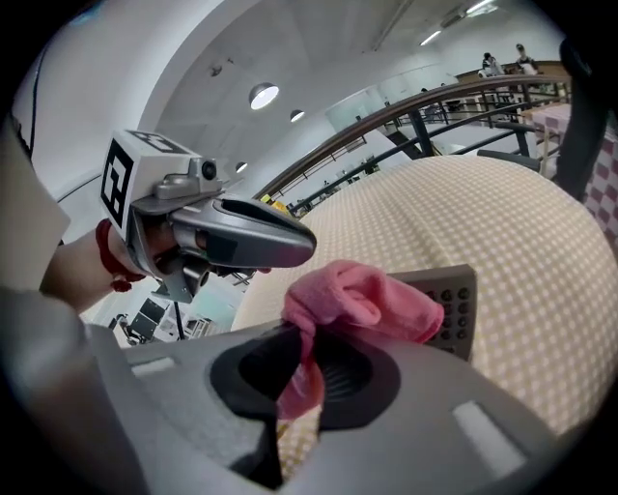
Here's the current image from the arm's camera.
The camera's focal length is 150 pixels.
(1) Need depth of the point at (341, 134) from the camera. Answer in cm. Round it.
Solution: 71 cm.
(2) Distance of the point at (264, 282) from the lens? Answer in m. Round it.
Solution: 0.57 m.
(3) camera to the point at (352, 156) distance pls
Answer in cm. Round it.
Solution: 584 cm.
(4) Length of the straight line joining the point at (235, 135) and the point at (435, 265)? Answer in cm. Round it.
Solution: 628 cm.
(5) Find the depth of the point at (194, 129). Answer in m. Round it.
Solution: 2.68 m.
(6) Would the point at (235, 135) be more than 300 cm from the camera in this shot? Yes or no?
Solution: Yes.
